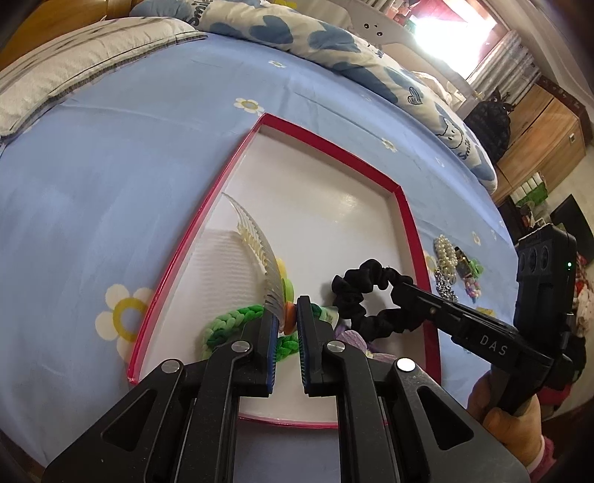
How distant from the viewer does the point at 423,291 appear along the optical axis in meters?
0.154

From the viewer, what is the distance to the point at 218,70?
1.064ft

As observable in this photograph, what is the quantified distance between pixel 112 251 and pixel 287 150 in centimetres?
21.6

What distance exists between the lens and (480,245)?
1.414ft

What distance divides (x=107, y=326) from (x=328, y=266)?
0.552ft

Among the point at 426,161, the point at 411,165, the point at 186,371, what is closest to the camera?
the point at 186,371

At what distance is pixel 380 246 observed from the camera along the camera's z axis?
238mm

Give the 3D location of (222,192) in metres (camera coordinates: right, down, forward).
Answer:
(-0.053, -0.044, 0.183)

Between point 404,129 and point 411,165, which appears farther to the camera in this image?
point 404,129

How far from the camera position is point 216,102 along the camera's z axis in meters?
0.261

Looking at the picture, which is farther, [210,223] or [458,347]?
[458,347]

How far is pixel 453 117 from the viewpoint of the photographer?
0.802 meters

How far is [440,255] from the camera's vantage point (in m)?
0.291

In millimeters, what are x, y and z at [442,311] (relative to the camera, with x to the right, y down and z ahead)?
(110, 47, 130)

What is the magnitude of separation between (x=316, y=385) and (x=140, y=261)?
0.124 metres

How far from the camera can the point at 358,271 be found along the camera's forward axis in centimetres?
17.1

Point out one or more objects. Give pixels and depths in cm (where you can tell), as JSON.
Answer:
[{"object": "green braided band", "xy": [226, 319]}, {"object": "heart-print duvet", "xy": [297, 33]}, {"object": "red-rimmed white tray", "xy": [406, 207], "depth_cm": 26.8}, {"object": "clear hair comb", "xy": [256, 245]}]

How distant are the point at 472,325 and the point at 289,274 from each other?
137 mm
